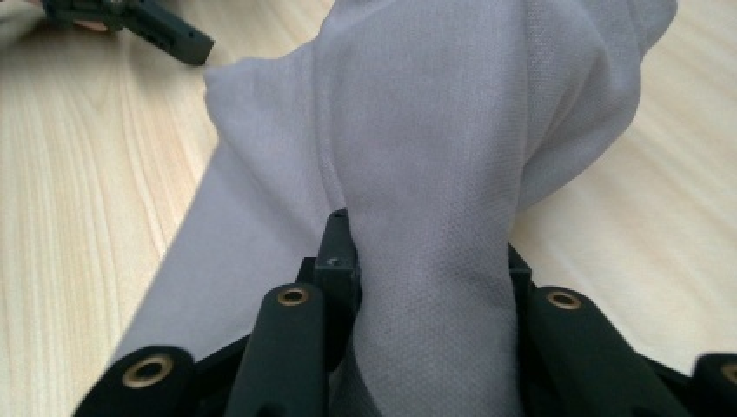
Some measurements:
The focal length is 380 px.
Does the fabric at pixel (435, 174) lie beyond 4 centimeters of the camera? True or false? true
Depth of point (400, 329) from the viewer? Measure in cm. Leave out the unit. 6.7
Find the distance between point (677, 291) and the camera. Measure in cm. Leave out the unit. 13.7
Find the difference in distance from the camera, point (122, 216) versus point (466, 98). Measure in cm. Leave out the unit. 11.0
